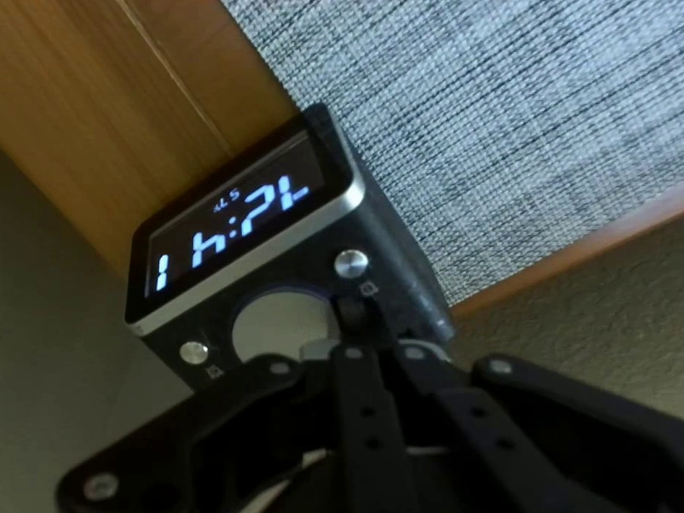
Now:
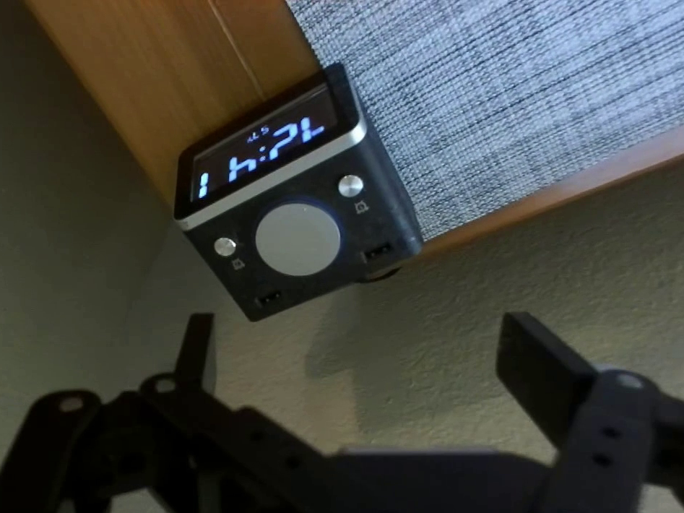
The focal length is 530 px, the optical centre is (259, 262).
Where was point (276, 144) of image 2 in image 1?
[249, 214]
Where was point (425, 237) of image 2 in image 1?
[451, 302]
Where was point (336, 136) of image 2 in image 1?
[326, 201]
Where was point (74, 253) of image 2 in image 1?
[52, 329]
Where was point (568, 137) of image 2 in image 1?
[621, 166]
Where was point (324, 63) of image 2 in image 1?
[302, 105]
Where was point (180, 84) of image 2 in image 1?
[126, 147]
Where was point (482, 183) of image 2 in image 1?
[516, 232]
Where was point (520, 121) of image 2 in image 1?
[557, 152]
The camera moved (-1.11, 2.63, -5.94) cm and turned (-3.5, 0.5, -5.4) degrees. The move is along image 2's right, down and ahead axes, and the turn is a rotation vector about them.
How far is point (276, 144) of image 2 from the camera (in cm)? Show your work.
Same point in image 1: (249, 214)
Lens distortion: small
With the camera's turn undone = (249, 214) rotated by (3.5, -0.5, 5.4) degrees = (250, 180)
Shift in y = 180 - 144 = 36 px
Pixels from centre = 180 - 262 = -82 px
Depth = (focal length * move down - pixels from centre * move ahead) / shift = (530 * 2.63 - (-82) * (-5.94)) / 36 = (1393.9 - 487.08) / 36 = 906.82 / 36 = 25.2 cm
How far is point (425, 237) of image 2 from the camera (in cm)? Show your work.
Same point in image 1: (451, 302)
Lens distortion: small
With the camera's turn undone = (451, 302) rotated by (3.5, -0.5, 5.4) degrees = (442, 287)
Shift in y = 287 - 237 = 50 px
Pixels from centre = 287 - 262 = 25 px
Depth = (focal length * move down - pixels from centre * move ahead) / shift = (530 * 2.63 - 25 * (-5.94)) / 50 = (1393.9 - (-148.5)) / 50 = 1542.4 / 50 = 30.8 cm
